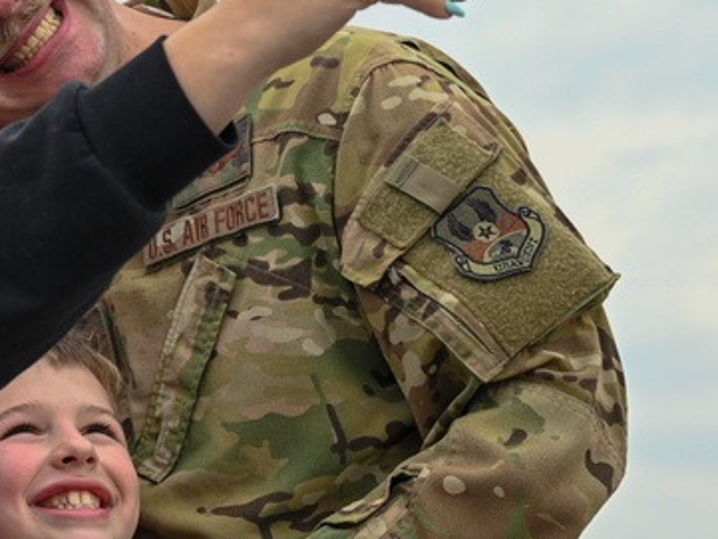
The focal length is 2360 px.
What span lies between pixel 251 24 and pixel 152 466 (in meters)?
1.55

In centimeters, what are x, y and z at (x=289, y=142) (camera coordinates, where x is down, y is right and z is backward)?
(-20, -11, -368)

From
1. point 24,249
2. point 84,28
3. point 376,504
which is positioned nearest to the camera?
point 24,249

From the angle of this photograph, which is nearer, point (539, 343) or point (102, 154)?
point (102, 154)

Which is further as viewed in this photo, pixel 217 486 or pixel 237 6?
pixel 217 486

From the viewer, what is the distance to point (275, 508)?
3.57 m

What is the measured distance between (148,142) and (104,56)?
194cm

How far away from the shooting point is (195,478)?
3.58 metres

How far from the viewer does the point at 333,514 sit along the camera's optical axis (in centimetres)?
342

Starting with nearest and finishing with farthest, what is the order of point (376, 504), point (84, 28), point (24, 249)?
point (24, 249), point (376, 504), point (84, 28)

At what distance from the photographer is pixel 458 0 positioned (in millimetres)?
2356

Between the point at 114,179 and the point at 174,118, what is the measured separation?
0.08 metres

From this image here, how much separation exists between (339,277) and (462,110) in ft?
1.03

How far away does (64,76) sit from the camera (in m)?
3.96

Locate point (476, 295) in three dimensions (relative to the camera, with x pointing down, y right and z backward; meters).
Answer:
(0.04, 0.17, -3.37)

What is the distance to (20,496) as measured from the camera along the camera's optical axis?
315 centimetres

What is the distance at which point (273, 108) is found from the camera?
373 centimetres

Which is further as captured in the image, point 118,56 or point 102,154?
point 118,56

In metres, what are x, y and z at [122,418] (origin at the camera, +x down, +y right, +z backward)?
(0.23, -0.37, -3.69)

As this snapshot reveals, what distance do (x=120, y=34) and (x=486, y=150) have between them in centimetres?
86

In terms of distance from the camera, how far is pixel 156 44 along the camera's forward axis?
7.18ft

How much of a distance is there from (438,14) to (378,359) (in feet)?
4.38

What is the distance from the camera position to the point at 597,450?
3370mm
